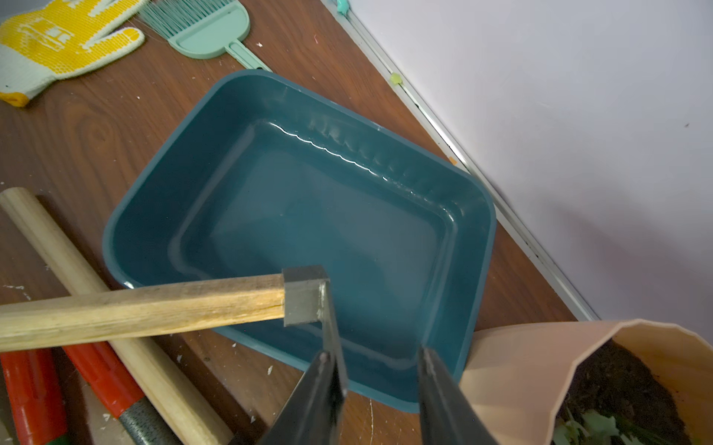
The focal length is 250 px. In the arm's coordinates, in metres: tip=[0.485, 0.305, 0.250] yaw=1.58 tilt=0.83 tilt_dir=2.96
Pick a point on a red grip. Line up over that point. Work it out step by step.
Red grip: at (102, 369)
Where the gripper would land: (335, 336)
Error right in the picture ≈ -0.219 m
Error up in the picture ≈ -0.027 m
Picture right, in the arm's axes = (cos(yaw), sin(yaw)) = (cos(1.58), sin(1.58)) = (-0.009, 1.000)
Picture up, in the arm's axes = (-sin(yaw), cos(yaw)) = (-1.000, -0.009)
Move = error right × picture right + error up × picture up = -0.219 × (-0.009, 1.000) + (-0.027) × (-1.000, -0.009) = (0.029, -0.219) m
Target = tip + move = (0.485, 0.305) + (0.029, -0.219) = (0.514, 0.086) m
Distance to move = √(0.029² + (-0.219)²) = 0.221 m
Lined up to begin with (within 0.02 m)? 0.221 ≥ 0.02, so no
